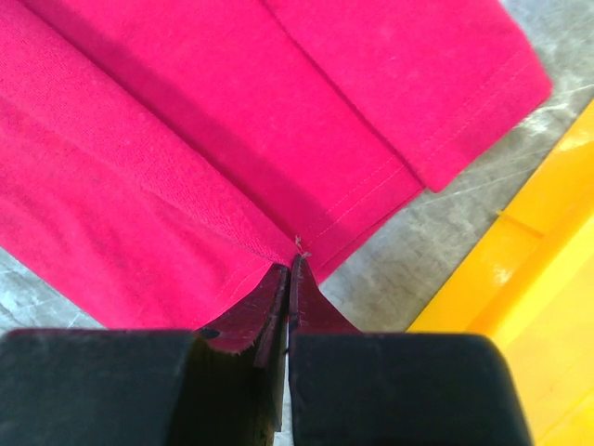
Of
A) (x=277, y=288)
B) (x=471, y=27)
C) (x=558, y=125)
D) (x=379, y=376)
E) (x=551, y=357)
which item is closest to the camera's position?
(x=379, y=376)

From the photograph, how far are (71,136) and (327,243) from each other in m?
0.126

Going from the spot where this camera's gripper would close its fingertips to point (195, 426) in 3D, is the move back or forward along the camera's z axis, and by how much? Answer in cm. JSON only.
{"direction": "back", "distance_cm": 11.3}

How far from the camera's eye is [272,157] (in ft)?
0.572

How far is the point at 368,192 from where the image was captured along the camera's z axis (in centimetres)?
17.8

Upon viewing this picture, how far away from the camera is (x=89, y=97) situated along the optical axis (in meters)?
0.154

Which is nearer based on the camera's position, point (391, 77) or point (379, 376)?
point (379, 376)

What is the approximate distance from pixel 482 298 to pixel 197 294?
0.140 metres

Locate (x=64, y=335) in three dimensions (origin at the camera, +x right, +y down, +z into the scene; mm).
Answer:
(-23, 11, 34)

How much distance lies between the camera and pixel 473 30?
0.513 ft

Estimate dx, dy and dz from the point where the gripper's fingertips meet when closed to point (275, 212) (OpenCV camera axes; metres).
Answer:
(-0.009, -0.023, 0.032)

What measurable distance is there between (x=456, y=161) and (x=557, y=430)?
215mm

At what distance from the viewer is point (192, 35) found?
0.155m

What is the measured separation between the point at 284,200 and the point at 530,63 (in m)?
0.124

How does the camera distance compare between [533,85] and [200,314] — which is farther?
[200,314]

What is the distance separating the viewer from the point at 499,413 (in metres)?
0.029

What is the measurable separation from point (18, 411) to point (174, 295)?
17.0 cm

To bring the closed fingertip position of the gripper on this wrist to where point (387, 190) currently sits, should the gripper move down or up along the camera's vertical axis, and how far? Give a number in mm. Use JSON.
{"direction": "up", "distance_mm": 33}

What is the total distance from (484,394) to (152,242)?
7.05 inches

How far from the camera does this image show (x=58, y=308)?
0.199 meters

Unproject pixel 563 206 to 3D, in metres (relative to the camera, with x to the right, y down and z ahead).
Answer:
(0.106, -0.006, 0.148)

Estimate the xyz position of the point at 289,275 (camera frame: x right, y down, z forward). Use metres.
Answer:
(-0.005, 0.018, 0.122)

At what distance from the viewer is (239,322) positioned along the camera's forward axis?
82mm

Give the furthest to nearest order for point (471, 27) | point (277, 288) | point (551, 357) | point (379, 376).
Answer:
point (551, 357) > point (471, 27) > point (277, 288) > point (379, 376)

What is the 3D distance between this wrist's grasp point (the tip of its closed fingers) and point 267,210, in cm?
4.2

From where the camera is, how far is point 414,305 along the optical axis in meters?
0.208
